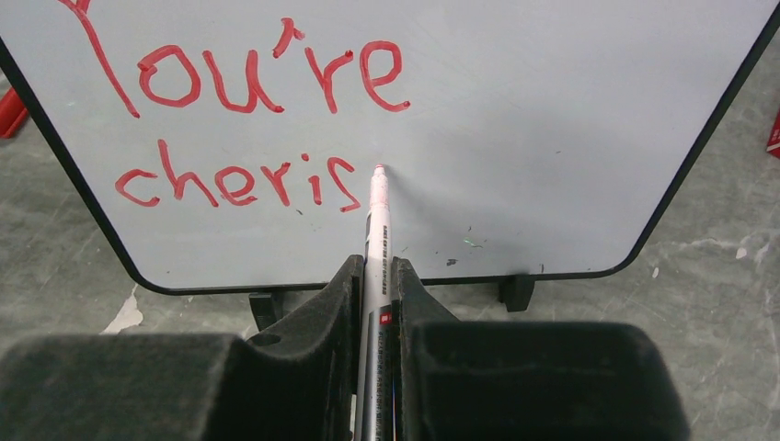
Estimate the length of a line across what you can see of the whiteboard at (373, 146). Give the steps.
Actual size ≈ 29.7 cm
Edges: (52, 146), (700, 146)
Apparent size = 700 − 52 = 648 px
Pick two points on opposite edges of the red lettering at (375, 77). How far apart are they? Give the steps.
Actual size ≈ 1.5 cm
Edges: (362, 80), (398, 74)
Apparent size = √((398 − 362)² + (80 − 74)²) = 36 px
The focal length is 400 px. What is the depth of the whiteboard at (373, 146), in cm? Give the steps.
Depth = focal length × actual size ÷ apparent size = 400 × 29.7 ÷ 648 = 18.3 cm
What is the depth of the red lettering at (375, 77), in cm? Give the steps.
Depth = focal length × actual size ÷ apparent size = 400 × 1.5 ÷ 36 = 16.7 cm
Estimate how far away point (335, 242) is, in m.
0.22
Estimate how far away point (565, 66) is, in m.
0.16
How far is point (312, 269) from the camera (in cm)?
23.0
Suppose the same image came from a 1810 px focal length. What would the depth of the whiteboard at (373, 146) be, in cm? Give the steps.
Depth = focal length × actual size ÷ apparent size = 1810 × 29.7 ÷ 648 = 83.0 cm
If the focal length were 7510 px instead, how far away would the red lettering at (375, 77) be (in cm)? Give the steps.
Depth = focal length × actual size ÷ apparent size = 7510 × 1.5 ÷ 36 = 312.9 cm
